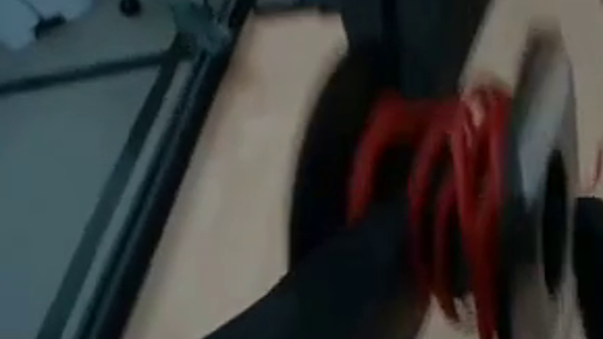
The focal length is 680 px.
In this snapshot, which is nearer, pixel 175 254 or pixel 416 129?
pixel 416 129

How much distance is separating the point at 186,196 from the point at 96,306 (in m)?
0.093

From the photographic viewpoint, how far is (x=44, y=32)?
8.515ft

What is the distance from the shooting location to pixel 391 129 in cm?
11.6

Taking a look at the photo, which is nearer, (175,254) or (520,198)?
(520,198)

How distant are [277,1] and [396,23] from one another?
0.469 m

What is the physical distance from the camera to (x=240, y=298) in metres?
0.426

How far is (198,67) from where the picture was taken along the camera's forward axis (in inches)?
22.02

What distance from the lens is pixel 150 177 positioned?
50.1 centimetres

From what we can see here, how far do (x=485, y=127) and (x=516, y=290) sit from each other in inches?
0.95

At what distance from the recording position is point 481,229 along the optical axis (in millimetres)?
95

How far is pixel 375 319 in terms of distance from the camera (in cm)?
7.4

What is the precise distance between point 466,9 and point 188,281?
357mm

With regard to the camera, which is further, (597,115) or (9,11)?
(9,11)

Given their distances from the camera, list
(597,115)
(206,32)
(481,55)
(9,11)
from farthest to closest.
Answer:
(9,11) → (206,32) → (481,55) → (597,115)

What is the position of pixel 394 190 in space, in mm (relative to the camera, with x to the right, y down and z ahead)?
(16, 3, 113)

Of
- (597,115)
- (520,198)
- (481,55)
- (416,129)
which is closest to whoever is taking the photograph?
(520,198)

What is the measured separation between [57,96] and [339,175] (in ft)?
7.584

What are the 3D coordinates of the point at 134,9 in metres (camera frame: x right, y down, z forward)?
(-0.555, -0.547, 2.388)

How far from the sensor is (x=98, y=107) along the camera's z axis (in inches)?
83.94

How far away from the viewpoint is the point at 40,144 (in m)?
2.164

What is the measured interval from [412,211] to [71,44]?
250.8cm

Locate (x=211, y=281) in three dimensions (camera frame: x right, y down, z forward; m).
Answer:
(-0.054, 0.069, 0.446)
